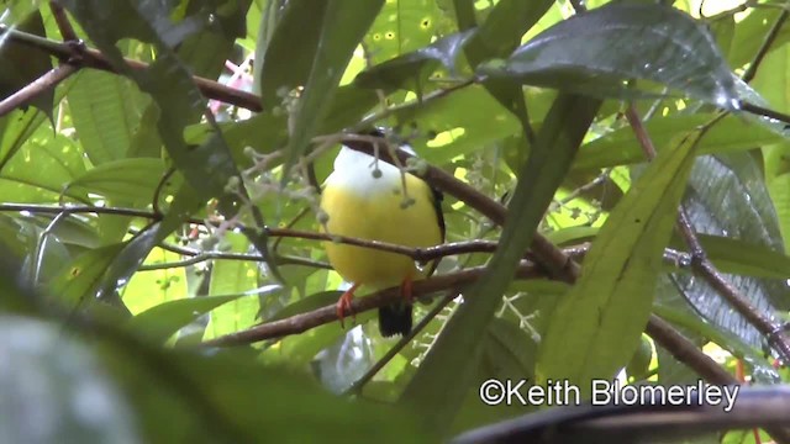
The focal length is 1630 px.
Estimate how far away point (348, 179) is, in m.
1.11
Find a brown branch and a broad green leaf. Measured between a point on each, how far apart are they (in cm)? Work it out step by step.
Brown branch: at (552, 259), depth: about 76.1 cm
Broad green leaf: at (501, 265), depth: about 59.9 cm
Gap in the image plane: about 3.4 cm
Depth gap = 76.1 - 59.9 = 16.2 cm
Distance = sqrt(gap in the image plane^2 + depth gap^2) = sqrt(3.4^2 + 16.2^2) = 16.6 cm
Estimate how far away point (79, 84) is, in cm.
85.7
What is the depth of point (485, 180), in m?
0.92
